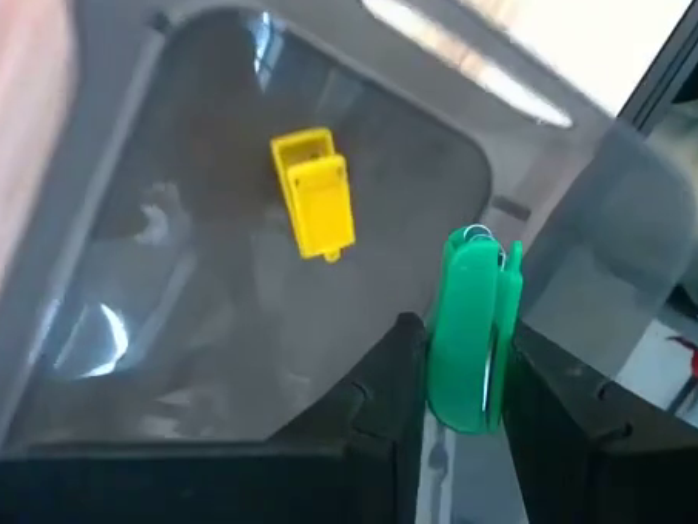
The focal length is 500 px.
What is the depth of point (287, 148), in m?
0.16
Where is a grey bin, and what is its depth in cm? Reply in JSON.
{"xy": [150, 324], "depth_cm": 17.2}
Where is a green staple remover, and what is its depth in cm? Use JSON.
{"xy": [475, 324], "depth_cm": 9.4}
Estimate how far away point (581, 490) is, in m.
0.06
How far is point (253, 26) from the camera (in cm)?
15.2
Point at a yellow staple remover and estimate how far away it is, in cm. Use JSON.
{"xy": [313, 196], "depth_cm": 15.5}
